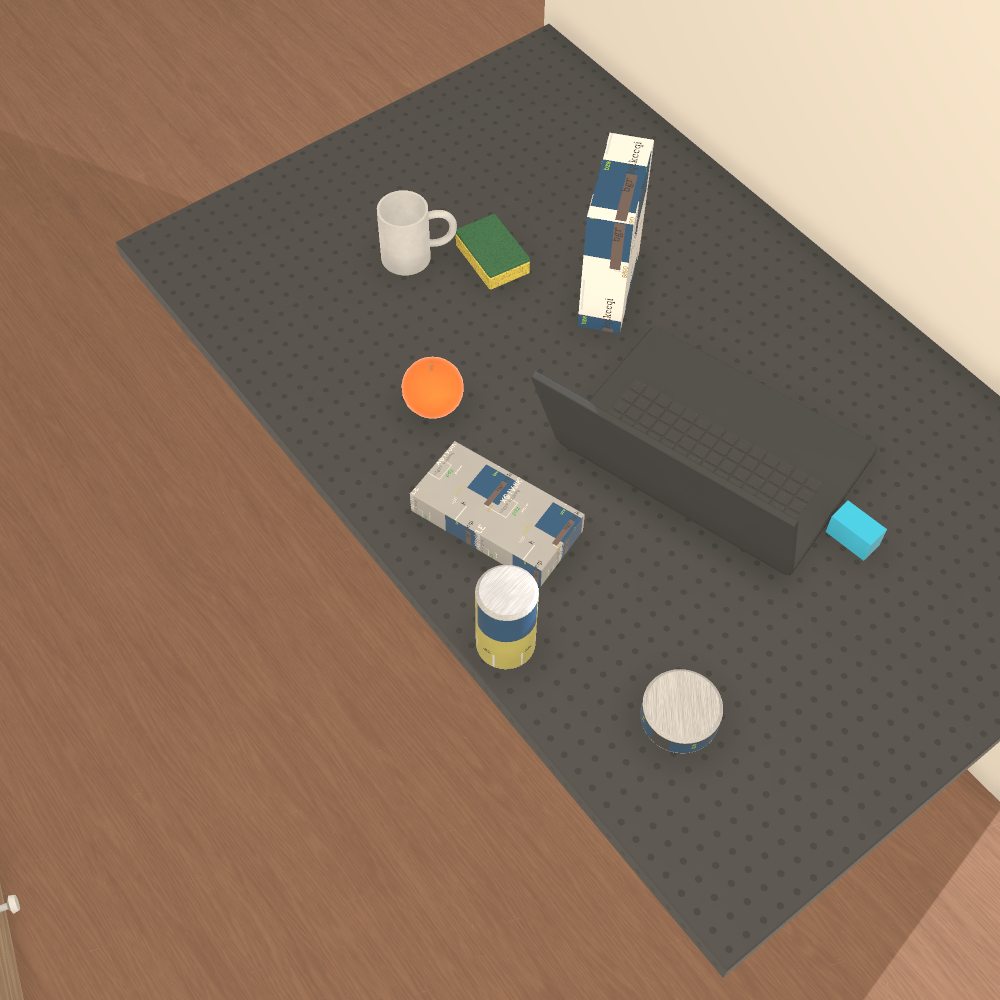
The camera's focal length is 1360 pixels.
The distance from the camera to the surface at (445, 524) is 1.58 metres.
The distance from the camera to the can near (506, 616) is 1.39 metres.
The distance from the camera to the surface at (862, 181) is 1.70 metres.
